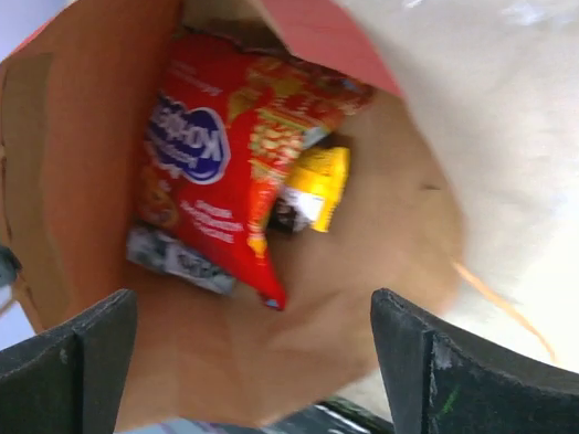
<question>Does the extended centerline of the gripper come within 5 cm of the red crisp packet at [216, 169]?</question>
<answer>No.</answer>
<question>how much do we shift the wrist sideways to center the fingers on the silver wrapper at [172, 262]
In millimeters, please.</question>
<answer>Left: 81 mm.</answer>
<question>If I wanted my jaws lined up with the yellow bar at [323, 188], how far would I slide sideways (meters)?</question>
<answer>Right: 0.052 m.</answer>
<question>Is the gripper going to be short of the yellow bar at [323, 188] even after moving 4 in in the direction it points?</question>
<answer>Yes.</answer>
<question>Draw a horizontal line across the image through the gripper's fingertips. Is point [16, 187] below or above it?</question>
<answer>Above.</answer>
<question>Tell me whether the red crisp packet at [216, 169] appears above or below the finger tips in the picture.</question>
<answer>Above.</answer>
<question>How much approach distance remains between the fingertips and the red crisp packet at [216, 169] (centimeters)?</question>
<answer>18.4 cm.</answer>
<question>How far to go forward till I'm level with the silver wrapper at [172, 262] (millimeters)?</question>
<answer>177 mm.</answer>
